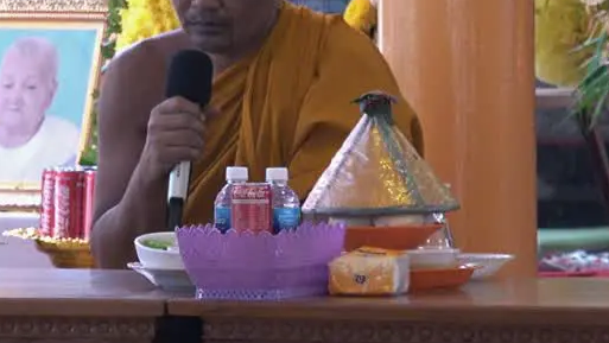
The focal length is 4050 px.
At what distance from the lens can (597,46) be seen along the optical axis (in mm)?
10653

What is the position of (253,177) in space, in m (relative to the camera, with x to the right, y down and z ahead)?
(-0.09, 0.01, 7.34)

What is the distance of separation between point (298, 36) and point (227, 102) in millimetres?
210

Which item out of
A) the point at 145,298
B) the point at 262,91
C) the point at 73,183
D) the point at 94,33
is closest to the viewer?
the point at 145,298

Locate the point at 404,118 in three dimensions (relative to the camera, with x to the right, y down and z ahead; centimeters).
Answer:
(18, -10, 735)

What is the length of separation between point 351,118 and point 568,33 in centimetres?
444

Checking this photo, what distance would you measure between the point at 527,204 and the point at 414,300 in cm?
339

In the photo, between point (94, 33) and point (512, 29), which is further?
point (94, 33)

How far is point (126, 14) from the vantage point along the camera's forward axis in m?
13.4

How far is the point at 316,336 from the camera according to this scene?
5672mm

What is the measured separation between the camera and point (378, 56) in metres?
7.53

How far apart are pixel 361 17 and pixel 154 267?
251 inches

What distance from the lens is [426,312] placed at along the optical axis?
5515mm

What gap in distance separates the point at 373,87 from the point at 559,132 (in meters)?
6.63

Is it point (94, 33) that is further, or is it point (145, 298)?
point (94, 33)

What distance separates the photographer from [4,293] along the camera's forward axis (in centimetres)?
588

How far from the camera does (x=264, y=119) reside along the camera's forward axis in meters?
7.39

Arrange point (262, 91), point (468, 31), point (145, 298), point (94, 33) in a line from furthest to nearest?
point (94, 33)
point (468, 31)
point (262, 91)
point (145, 298)

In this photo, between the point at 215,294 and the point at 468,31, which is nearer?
the point at 215,294

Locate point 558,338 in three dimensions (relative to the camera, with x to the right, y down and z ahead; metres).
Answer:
(0.34, 0.23, 5.49)

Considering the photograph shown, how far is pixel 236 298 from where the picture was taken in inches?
225

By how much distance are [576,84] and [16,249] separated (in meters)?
2.01

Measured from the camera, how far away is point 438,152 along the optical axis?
29.3 ft
